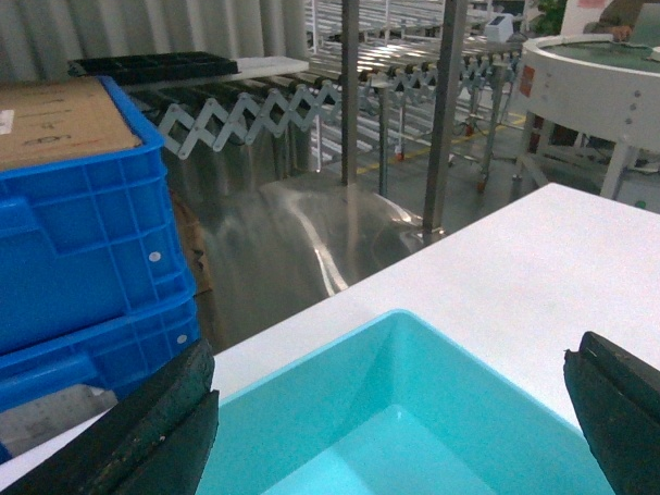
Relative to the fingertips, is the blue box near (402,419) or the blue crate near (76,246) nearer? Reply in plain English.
Between the blue box near (402,419) and the blue crate near (76,246), my fingertips are closest to the blue box.
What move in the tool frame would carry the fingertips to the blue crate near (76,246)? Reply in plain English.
The fingertips will meet the blue crate near (76,246) after a gripper-frame move of 251 mm to the left, 123 mm down and 253 mm forward.
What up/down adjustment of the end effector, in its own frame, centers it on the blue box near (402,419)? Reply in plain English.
The up/down move of the end effector in its own frame that lines it up with the blue box near (402,419) is 251 mm down.
